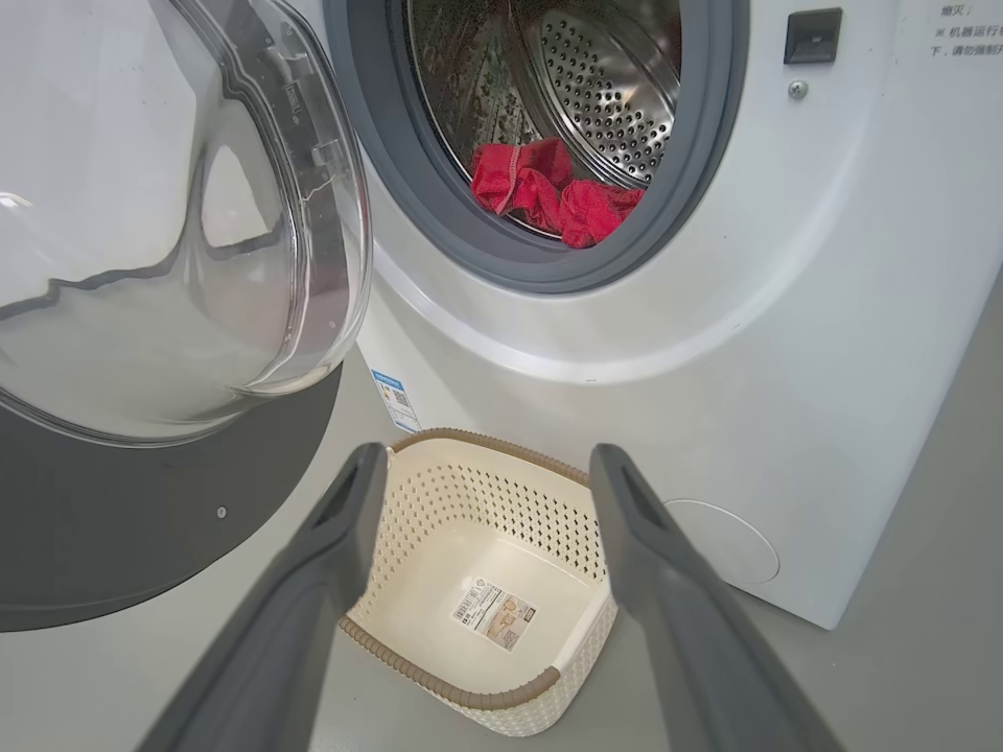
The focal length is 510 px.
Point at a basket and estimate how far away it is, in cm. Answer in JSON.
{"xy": [484, 612], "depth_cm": 51.4}
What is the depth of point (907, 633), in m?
0.415
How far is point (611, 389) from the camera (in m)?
0.414
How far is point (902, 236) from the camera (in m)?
0.230
